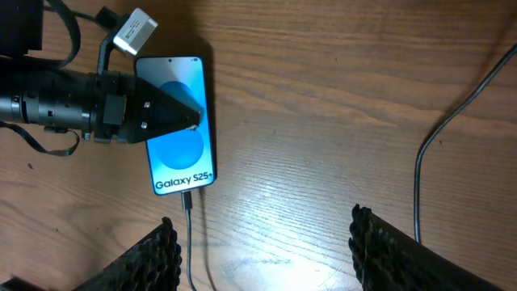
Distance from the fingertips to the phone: 23.2 cm.
